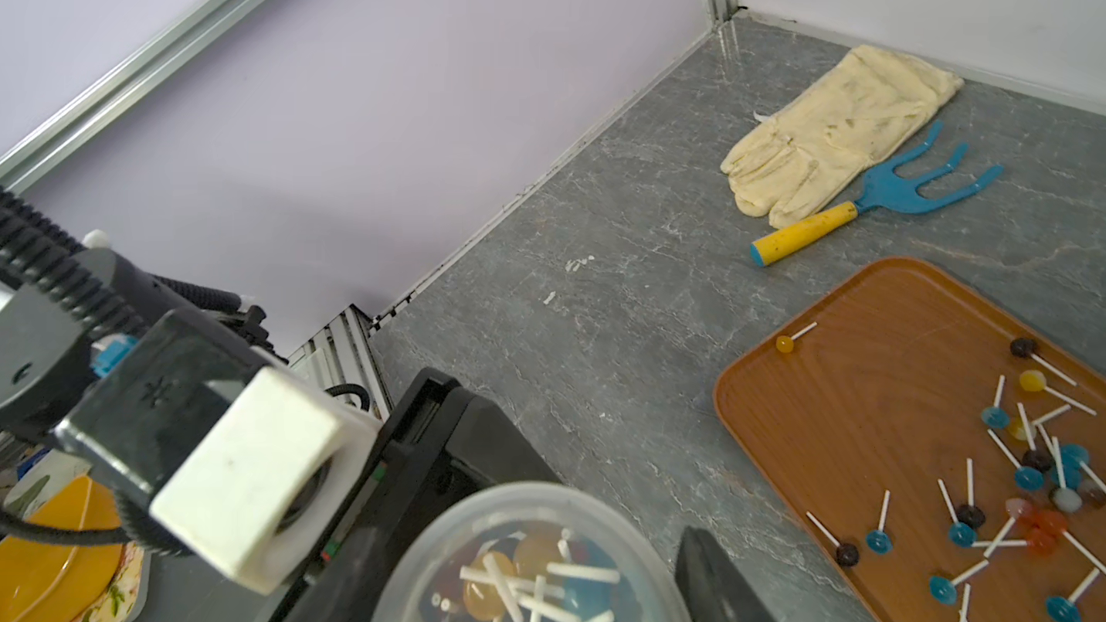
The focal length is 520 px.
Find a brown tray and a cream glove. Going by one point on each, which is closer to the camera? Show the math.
Brown tray: pixel (820, 398), depth ≈ 43.7 cm
Cream glove: pixel (836, 124), depth ≈ 57.7 cm
Compare the depths: 43.7 < 57.7
Closer: brown tray
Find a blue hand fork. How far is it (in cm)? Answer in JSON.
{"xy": [900, 198], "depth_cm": 50.1}
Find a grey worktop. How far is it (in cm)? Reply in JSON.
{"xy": [620, 301], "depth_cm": 58.1}
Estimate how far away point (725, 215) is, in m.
0.586
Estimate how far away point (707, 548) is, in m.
0.086
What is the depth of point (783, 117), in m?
0.615
